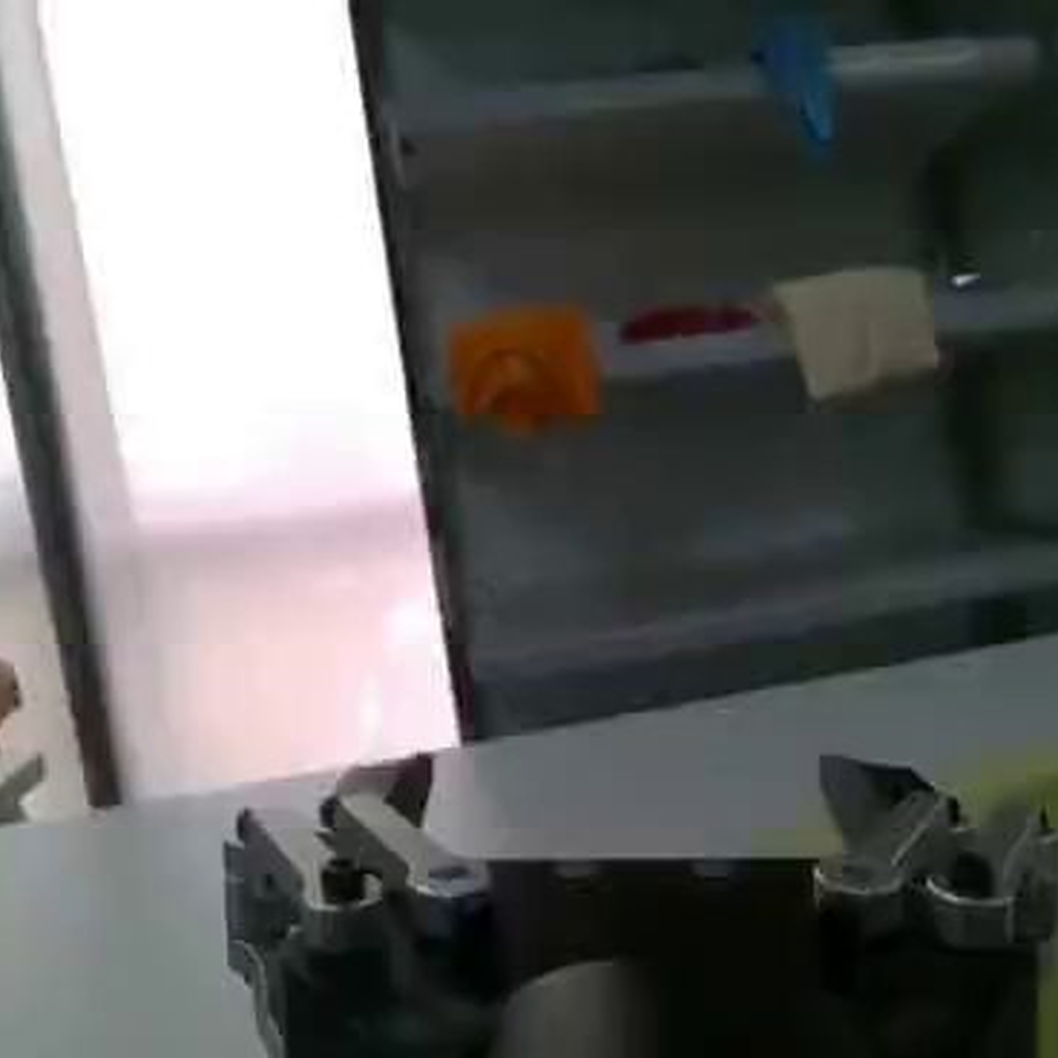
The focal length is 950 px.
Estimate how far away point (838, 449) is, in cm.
164.6
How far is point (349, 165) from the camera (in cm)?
170.5
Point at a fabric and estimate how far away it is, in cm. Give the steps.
Pixel: (858, 320)
Edge pixels: (793, 342), (931, 315)
Size in pixels = √((931 - 793)² + (342 - 315)²) = 141 px
True size ≈ 19.6 cm
Distance from the camera = focal length · true size / size in pixels = 950 · 19.6 / 141 = 132.1 cm
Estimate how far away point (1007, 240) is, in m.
1.460
